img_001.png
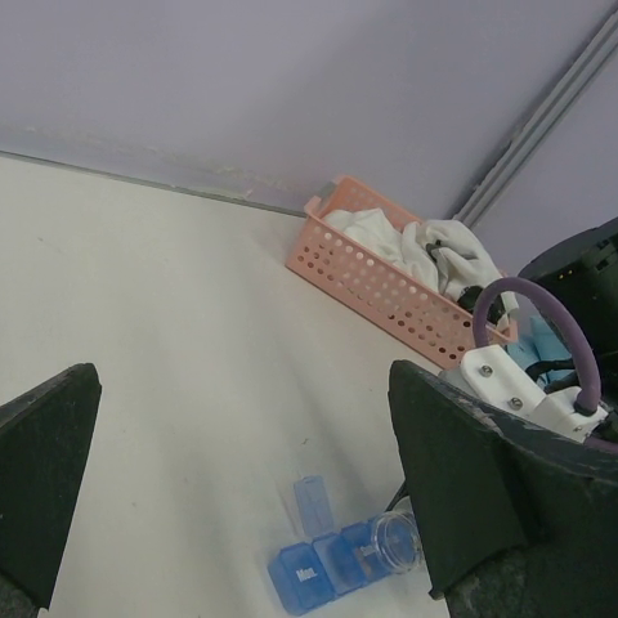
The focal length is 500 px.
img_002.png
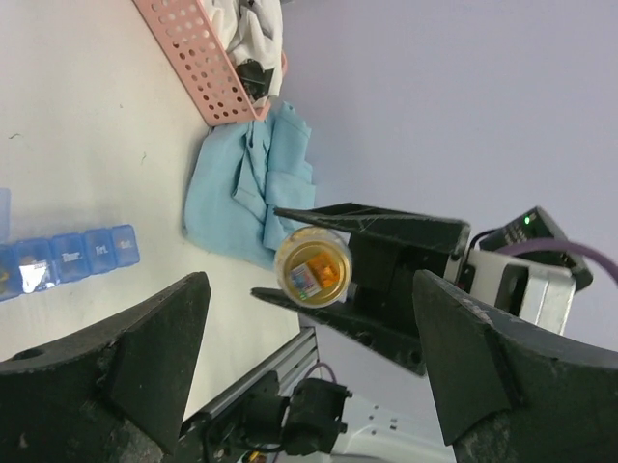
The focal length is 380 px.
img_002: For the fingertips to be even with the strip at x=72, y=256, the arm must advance 0.101 metres.
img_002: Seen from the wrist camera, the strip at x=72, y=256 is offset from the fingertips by 0.196 metres left.
